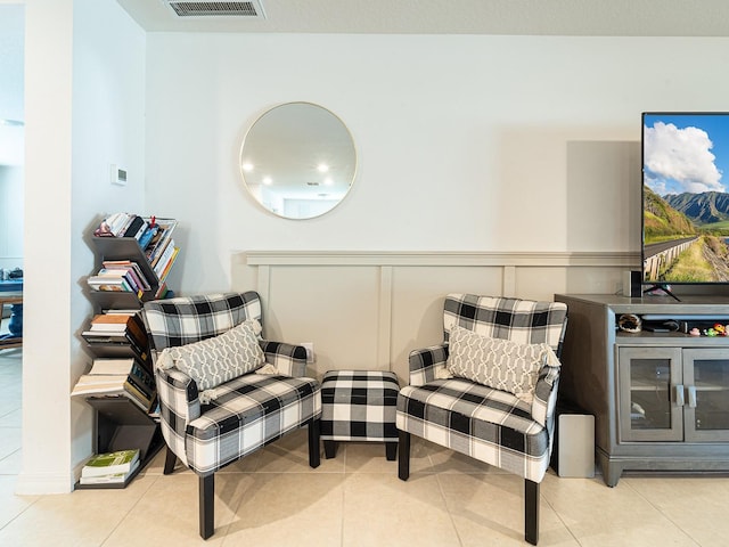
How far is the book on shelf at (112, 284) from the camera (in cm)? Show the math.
Edge pixels: (86, 282), (128, 283)
Physical size ≈ 20.5 cm
Size in the image = √((128 − 86)² + (283 − 282)²) = 42 px
Focal length ≈ 360 px
Distance from the camera = focal length × physical size ÷ size in the image = 360 × 20.5 ÷ 42 = 175.7 cm
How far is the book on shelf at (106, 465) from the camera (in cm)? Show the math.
Edge pixels: (81, 469), (139, 464)
Physical size ≈ 28.5 cm
Size in the image = √((139 − 81)² + (469 − 464)²) = 58 px
Distance from the camera = focal length × physical size ÷ size in the image = 360 × 28.5 ÷ 58 = 176.9 cm
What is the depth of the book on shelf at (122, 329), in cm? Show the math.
Edge pixels: (86, 332), (149, 338)
Physical size ≈ 31.3 cm
Size in the image = √((149 − 86)² + (338 − 332)²) = 63 px
Distance from the camera = focal length × physical size ÷ size in the image = 360 × 31.3 ÷ 63 = 178.9 cm
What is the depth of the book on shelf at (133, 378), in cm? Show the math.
Edge pixels: (94, 360), (155, 385)
Physical size ≈ 33.3 cm
Size in the image = √((155 − 94)² + (385 − 360)²) = 66 px
Distance from the camera = focal length × physical size ÷ size in the image = 360 × 33.3 ÷ 66 = 181.6 cm
